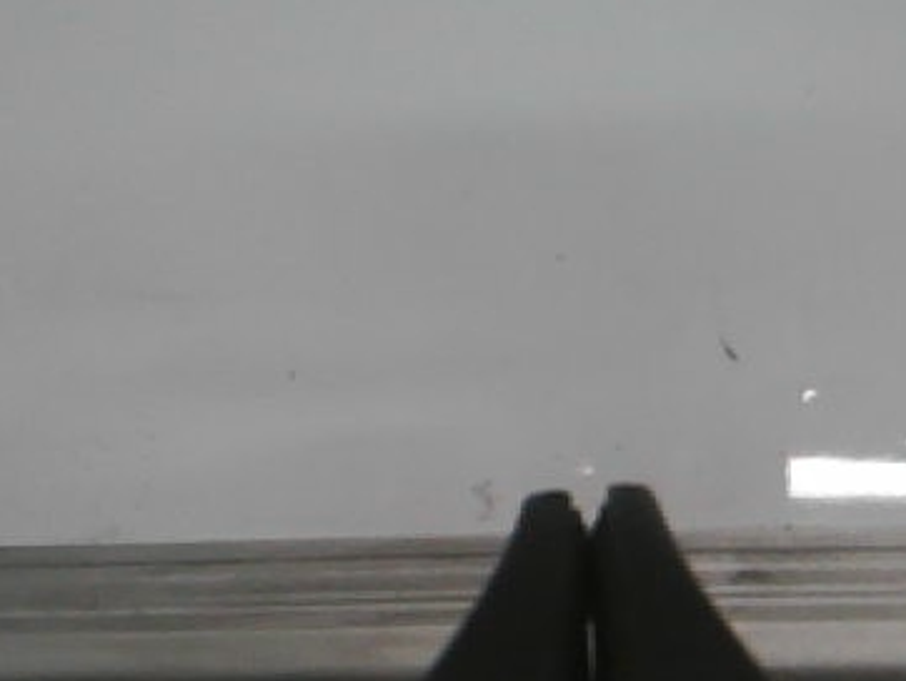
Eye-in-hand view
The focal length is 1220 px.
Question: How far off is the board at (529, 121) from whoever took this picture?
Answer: Its depth is about 18.7 cm.

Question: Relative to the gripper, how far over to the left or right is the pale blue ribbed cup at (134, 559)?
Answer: I can't find the pale blue ribbed cup in this picture.

